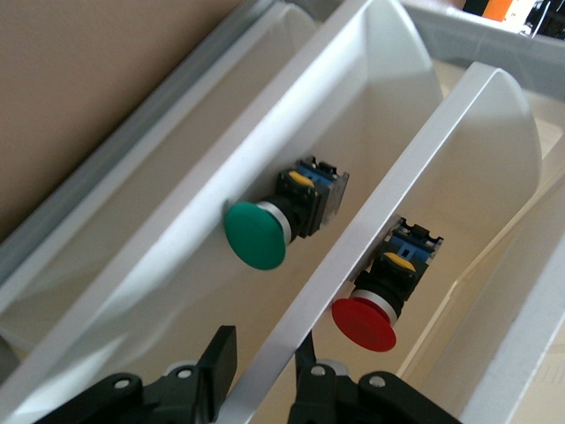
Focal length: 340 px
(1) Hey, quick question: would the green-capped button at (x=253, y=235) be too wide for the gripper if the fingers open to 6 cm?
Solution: No
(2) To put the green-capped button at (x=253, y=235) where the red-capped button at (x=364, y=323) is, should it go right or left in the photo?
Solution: right
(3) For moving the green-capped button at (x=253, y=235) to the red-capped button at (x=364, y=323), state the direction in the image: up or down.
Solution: down
